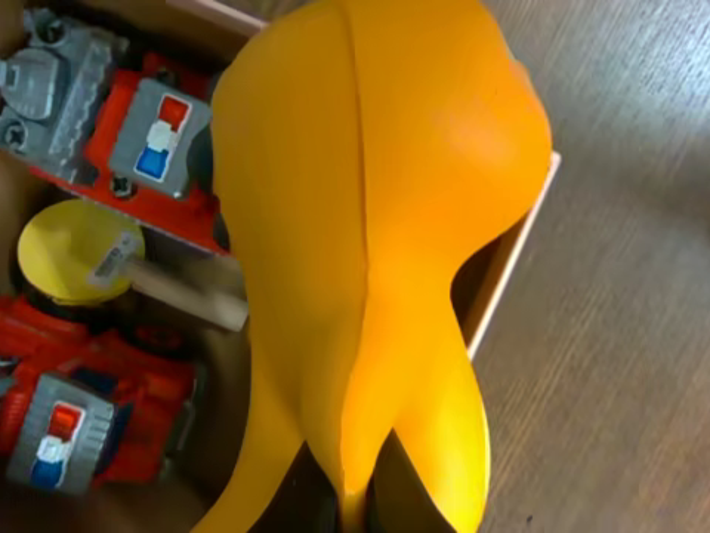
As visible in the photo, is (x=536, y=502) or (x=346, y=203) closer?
(x=346, y=203)

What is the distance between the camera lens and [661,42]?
0.22 meters

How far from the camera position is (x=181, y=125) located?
0.14 m

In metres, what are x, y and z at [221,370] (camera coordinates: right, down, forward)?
(-0.064, 0.050, 0.228)

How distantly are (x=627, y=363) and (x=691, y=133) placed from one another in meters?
0.11

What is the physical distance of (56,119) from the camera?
16.6cm

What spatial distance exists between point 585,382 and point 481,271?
127 millimetres

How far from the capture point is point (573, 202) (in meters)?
0.23

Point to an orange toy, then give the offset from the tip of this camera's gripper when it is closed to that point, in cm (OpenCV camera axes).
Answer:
[370, 221], offset (0.3, -4.2, -1.5)

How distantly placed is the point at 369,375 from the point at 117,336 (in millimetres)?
165

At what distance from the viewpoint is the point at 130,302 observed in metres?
0.22

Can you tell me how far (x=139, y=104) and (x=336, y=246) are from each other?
0.335 ft

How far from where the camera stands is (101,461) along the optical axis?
17.4cm

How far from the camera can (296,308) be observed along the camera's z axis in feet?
0.28

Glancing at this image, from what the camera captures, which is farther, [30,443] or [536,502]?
[536,502]

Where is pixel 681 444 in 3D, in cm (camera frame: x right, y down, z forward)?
(16.2, 8.9, 23.5)

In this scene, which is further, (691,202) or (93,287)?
(691,202)

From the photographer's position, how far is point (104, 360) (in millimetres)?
190
